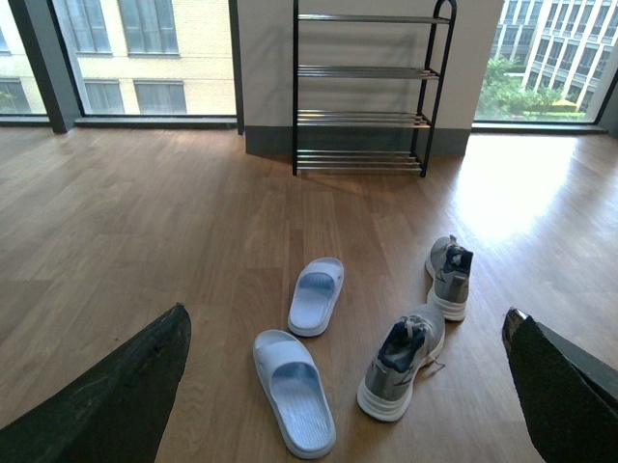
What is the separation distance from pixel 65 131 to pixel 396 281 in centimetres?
180.5

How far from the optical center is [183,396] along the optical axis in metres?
0.646

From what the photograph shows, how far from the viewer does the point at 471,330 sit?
30.57 inches

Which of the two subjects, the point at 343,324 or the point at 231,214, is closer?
the point at 343,324

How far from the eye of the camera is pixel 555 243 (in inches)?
40.85

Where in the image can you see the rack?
(362, 72)

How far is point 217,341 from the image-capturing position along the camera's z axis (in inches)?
29.30

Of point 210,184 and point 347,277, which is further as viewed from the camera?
point 210,184

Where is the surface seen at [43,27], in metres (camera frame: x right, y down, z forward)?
(-1.173, -0.923, 1.693)

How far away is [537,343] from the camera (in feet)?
0.281

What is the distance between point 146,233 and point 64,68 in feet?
4.296

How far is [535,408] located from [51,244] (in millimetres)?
1202

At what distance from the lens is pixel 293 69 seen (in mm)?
1479

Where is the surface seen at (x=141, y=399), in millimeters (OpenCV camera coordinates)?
(-34, 33, 77)

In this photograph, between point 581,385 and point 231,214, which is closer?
point 581,385

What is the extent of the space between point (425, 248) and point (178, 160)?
3.398 ft

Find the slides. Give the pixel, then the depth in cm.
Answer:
(316,296), 81.3 cm

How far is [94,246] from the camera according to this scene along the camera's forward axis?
1.020 m

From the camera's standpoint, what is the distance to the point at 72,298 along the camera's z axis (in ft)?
2.763
